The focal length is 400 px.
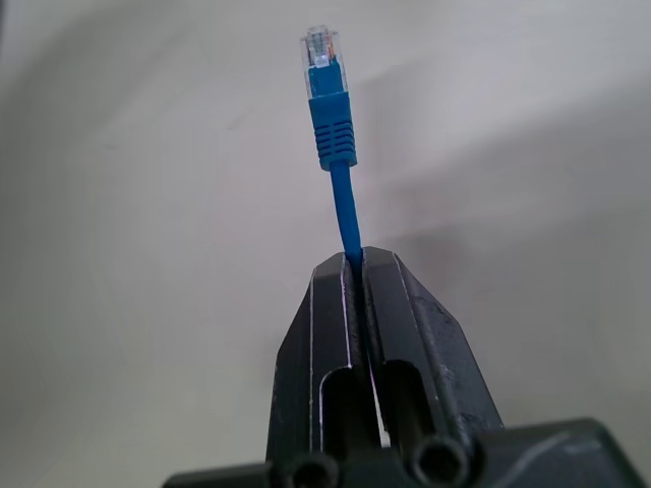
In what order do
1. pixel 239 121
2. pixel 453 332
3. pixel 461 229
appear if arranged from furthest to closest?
pixel 239 121, pixel 461 229, pixel 453 332

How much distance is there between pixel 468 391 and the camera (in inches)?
2.36

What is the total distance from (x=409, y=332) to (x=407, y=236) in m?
0.068

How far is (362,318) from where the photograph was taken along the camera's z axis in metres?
0.075

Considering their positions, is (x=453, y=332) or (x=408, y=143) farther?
(x=408, y=143)

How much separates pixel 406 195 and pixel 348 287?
65mm

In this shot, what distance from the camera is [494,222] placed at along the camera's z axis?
0.123 meters

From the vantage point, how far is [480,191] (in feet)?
0.418

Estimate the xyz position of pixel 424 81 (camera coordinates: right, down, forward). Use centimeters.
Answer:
(3.8, -5.9, 14.6)

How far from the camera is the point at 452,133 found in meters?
0.136

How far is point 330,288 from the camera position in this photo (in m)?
0.079

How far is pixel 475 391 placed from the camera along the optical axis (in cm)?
6.0

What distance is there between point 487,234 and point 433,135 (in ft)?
0.131

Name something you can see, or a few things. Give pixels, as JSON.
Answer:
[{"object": "small clear plug", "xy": [321, 48]}]

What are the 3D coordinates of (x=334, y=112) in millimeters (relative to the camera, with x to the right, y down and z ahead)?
(3, -33, 100)

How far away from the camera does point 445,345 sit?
2.57 inches

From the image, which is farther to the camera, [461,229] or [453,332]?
[461,229]
